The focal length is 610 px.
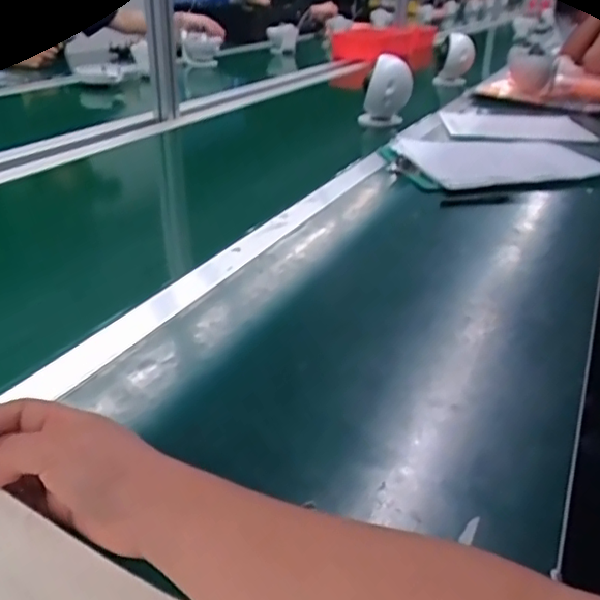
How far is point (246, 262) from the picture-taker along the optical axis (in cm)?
63.5

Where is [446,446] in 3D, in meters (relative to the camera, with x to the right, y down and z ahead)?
(0.101, 0.101, 0.417)

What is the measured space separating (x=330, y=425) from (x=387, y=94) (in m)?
0.89

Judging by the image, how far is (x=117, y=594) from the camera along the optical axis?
0.997 ft

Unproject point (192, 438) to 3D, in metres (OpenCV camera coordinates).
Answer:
(-0.075, 0.096, 0.423)

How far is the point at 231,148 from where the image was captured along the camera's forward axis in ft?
4.81

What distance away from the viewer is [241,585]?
0.917 feet

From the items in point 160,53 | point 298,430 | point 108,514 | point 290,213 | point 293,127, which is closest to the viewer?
point 108,514

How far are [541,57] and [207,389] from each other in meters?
1.26

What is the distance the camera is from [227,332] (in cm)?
53.1

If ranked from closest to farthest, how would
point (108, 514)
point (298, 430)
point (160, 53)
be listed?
point (108, 514) → point (298, 430) → point (160, 53)

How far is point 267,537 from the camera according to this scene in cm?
28.8

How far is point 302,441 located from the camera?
0.42 meters

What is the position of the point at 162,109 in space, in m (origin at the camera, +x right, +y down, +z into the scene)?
(-0.266, -0.370, 1.175)

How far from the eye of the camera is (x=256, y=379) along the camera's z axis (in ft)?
1.56

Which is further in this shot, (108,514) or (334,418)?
(334,418)

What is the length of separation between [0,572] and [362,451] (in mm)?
223

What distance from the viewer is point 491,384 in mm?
487

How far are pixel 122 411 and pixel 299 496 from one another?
15.3 centimetres

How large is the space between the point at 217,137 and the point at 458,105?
57.5 cm

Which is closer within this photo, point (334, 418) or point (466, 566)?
point (466, 566)

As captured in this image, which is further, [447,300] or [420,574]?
[447,300]

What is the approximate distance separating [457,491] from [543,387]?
0.14 m
